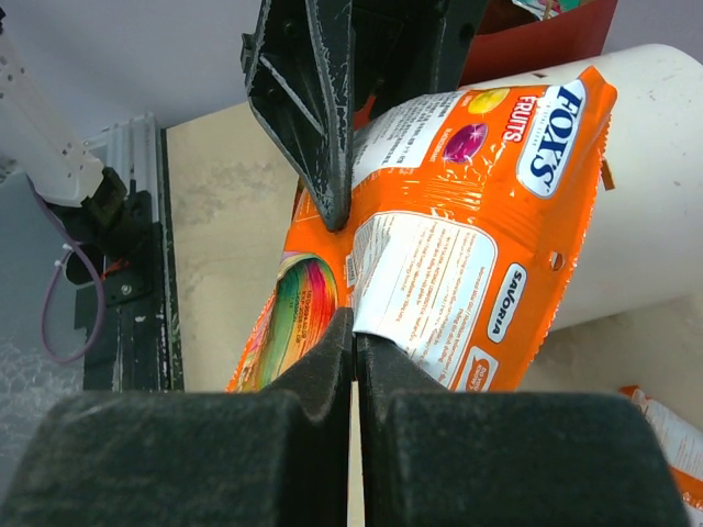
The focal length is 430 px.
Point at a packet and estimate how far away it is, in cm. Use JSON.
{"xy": [453, 257], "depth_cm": 12.1}
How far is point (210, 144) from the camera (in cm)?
74.7
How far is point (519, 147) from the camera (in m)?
0.129
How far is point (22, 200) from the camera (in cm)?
74.6
